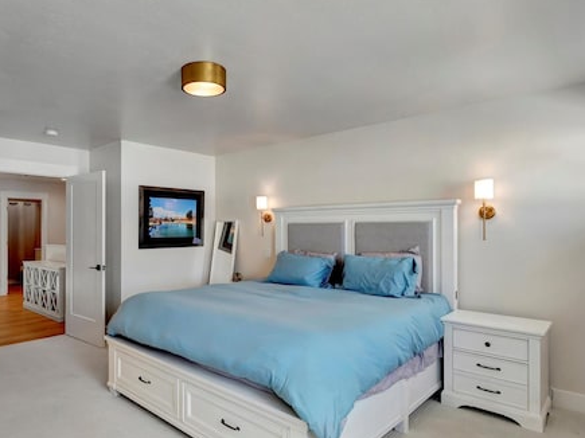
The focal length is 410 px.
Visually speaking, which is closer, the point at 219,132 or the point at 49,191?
the point at 219,132

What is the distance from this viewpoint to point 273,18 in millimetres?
2043

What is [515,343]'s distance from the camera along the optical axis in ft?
9.83

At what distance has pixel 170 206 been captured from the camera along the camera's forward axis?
16.8 feet

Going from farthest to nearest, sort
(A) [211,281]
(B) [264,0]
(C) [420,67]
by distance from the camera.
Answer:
(A) [211,281], (C) [420,67], (B) [264,0]

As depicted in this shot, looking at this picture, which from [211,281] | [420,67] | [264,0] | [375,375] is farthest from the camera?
[211,281]

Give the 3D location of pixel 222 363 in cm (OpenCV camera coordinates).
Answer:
(-40, 82, 227)

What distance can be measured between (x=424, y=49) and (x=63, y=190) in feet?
25.2

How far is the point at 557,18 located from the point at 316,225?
8.96 ft

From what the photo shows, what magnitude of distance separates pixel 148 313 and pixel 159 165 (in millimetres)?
2581

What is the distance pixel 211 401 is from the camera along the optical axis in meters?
2.36

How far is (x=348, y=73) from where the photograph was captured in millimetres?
2849

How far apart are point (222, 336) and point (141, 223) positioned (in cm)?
283

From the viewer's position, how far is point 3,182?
23.2 ft

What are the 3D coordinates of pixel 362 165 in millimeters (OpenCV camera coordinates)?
(707, -555, 4361)

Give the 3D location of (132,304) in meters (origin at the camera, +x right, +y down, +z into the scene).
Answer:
(-1.28, 0.68, 3.12)

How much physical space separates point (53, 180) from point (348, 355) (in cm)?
738

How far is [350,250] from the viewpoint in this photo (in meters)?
4.22

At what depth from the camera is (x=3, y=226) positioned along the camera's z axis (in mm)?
7157

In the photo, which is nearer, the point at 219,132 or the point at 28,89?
the point at 28,89

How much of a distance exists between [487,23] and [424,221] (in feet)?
6.19

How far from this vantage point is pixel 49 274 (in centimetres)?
584

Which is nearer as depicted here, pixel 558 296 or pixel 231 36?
pixel 231 36
